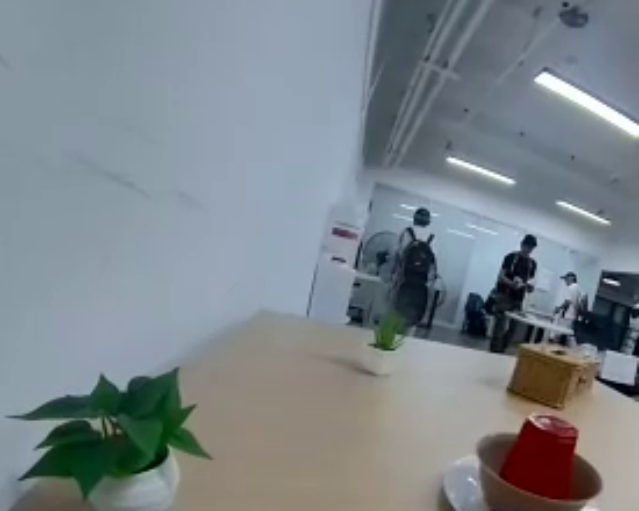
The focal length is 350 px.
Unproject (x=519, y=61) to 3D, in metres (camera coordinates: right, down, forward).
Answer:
(1.579, -1.854, 2.743)

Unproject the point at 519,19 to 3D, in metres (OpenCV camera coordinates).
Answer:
(1.568, -2.315, 2.754)

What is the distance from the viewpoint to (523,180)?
4996mm

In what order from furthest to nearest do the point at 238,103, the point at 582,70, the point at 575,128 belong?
the point at 575,128 > the point at 582,70 > the point at 238,103

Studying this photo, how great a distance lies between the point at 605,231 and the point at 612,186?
781 mm

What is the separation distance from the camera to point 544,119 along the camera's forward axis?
13.089 feet

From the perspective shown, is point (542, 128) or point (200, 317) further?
point (542, 128)

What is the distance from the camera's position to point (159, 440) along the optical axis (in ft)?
0.642

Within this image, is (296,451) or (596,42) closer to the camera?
(296,451)

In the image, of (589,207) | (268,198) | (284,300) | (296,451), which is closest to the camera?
(296,451)

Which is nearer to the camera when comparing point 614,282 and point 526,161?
point 614,282

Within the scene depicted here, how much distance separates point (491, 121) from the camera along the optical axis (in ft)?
15.185

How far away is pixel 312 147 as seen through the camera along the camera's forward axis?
4.932ft

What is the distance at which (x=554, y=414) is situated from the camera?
1.545ft

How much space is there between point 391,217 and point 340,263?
2.918 metres

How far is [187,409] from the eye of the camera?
221mm

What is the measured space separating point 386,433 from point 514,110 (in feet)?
16.221

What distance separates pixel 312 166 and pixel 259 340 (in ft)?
3.546

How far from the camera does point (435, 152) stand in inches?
215.99

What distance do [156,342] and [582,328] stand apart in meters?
3.361

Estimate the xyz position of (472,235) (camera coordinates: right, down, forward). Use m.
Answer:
(2.253, -0.375, 5.061)

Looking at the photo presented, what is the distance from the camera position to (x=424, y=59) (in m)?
2.987

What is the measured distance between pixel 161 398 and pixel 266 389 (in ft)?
0.831
